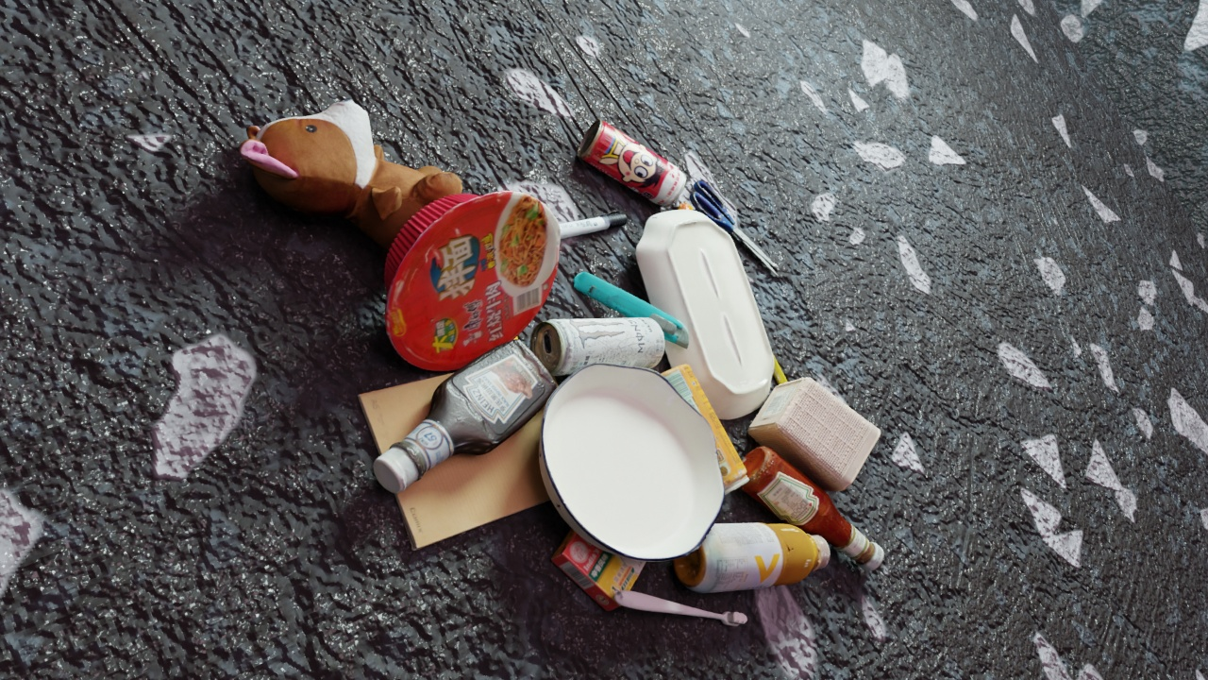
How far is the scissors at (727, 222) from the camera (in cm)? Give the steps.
Opposite edges: (691, 184), (778, 272)
Real size across the view ≈ 16.5 cm
Apparent size = √((778 - 691)² + (272 - 184)²) = 124 px
Focal length ≈ 870 px
Depth = focal length · real size / apparent size = 870 · 16.5 / 124 = 115.8 cm
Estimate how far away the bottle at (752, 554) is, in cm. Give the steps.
Opposite edges: (675, 560), (829, 560)
Real size across the view ≈ 16.3 cm
Apparent size = 829 - 675 = 154 px
Depth = focal length · real size / apparent size = 870 · 16.3 / 154 = 92.1 cm
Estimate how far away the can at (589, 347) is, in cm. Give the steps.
Opposite edges: (530, 348), (665, 344)
Real size across the view ≈ 14.4 cm
Apparent size = √((665 - 530)² + (348 - 344)²) = 135 px
Depth = focal length · real size / apparent size = 870 · 14.4 / 135 = 92.8 cm
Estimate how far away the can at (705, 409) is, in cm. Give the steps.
Opposite edges: (674, 366), (739, 487)
Real size across the view ≈ 15.1 cm
Apparent size = √((739 - 674)² + (487 - 366)²) = 137 px
Depth = focal length · real size / apparent size = 870 · 15.1 / 137 = 95.9 cm
